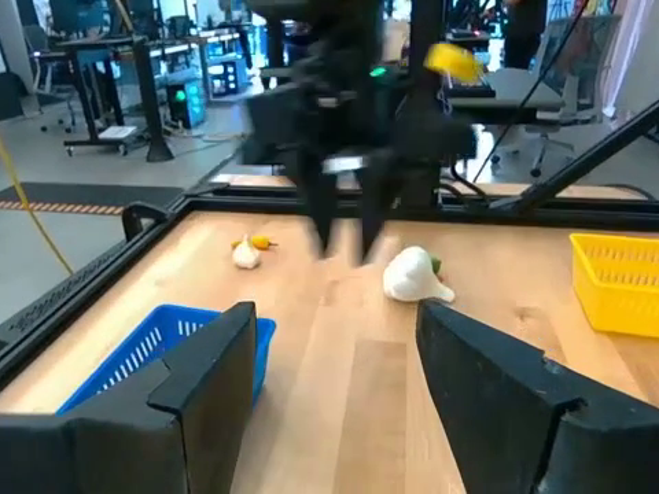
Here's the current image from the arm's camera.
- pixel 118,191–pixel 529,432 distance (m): 3.5
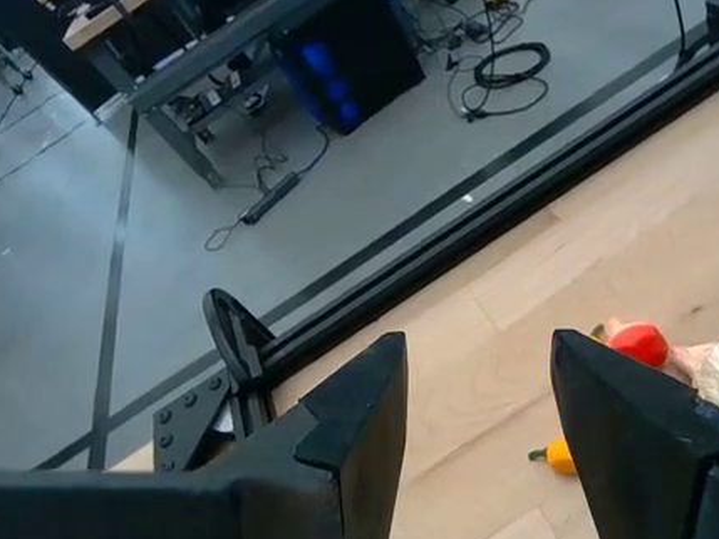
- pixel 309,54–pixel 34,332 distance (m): 1.8
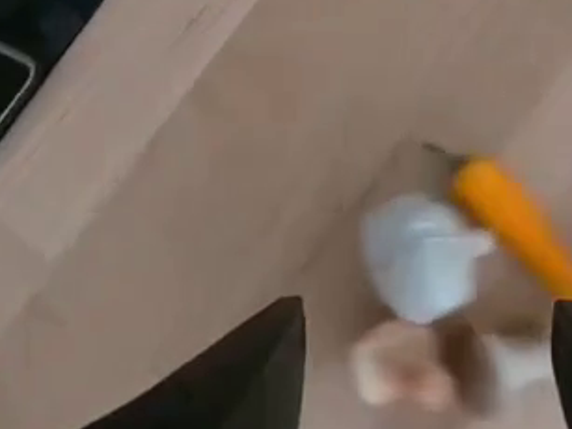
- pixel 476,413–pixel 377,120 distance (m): 0.1
